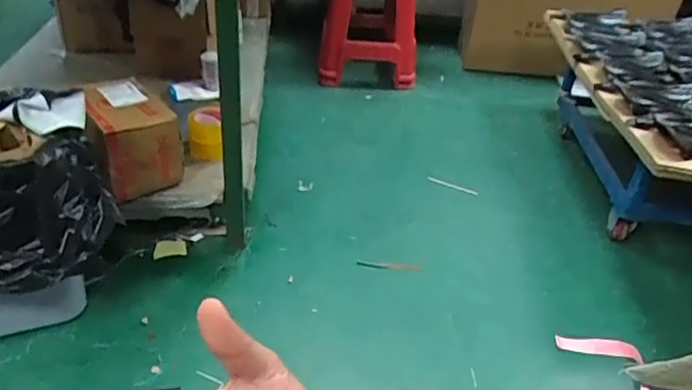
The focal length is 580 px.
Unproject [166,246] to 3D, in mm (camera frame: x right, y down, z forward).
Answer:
(-422, 121, 1363)

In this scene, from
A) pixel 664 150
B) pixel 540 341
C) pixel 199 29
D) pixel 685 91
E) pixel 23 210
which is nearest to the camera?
pixel 23 210

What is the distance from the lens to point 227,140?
48.23 inches

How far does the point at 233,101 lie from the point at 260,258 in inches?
14.58

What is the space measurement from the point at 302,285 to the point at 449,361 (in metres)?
0.35

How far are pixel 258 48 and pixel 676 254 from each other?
1.49 meters

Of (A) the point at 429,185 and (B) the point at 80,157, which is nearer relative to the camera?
(B) the point at 80,157

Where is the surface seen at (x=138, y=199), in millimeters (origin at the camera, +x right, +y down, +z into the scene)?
(-449, 10, 1252)

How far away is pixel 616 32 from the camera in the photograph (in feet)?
5.60

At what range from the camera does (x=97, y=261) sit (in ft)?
3.33

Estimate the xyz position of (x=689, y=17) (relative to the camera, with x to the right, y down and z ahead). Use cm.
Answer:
(102.4, -52.8, 172.6)

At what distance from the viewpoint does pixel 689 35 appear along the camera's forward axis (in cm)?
165.0

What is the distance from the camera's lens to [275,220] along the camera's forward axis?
4.847 feet

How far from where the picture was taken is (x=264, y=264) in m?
1.29

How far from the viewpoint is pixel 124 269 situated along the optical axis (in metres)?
1.30

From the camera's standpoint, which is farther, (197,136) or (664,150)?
(197,136)

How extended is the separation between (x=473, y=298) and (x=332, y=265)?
12.50 inches

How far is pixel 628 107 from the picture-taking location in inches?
51.50

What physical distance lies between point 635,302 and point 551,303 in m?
0.19

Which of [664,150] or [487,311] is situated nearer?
[664,150]

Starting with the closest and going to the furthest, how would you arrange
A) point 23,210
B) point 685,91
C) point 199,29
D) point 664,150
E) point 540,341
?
point 23,210
point 664,150
point 540,341
point 685,91
point 199,29

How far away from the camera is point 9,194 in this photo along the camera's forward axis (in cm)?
93.4

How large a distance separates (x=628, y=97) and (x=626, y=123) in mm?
123
